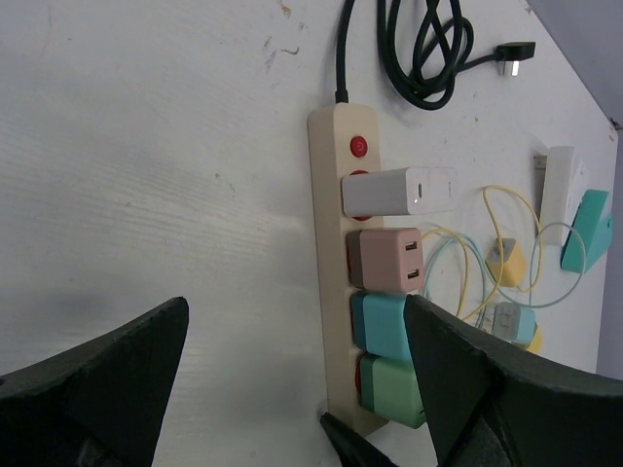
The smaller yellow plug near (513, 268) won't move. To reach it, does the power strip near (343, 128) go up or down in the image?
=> Down.
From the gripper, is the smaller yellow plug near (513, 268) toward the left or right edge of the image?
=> Right.
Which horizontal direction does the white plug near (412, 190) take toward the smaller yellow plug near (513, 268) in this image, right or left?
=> Right.
